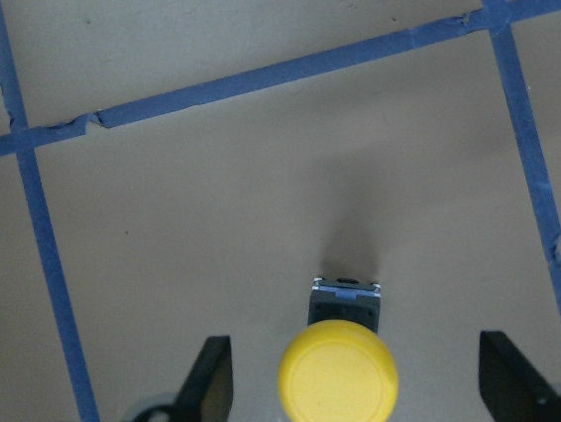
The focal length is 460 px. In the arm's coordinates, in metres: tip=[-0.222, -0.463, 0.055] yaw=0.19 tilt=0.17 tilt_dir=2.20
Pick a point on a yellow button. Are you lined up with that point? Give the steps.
Yellow button: at (338, 376)
Where the gripper would land: (353, 349)
Gap right in the image ≈ -0.004 m
Gap up in the image ≈ -0.007 m
Image right, in the arm's axes = (cos(yaw), sin(yaw)) = (cos(0.19), sin(0.19)) = (0.982, 0.189)
Image up, in the arm's axes = (-sin(yaw), cos(yaw)) = (-0.189, 0.982)
Move = gap right · image right + gap up · image up = -0.004 · (0.982, 0.189) + (-0.007) · (-0.189, 0.982) = (-0.003, -0.008) m
Goal = tip + move = (-0.222, -0.463) + (-0.003, -0.008) = (-0.225, -0.471) m
Length of the move = √((-0.003)² + (-0.008)²) = 0.009 m
Lined up (within 0.02 m)? 0.009 < 0.02, so yes
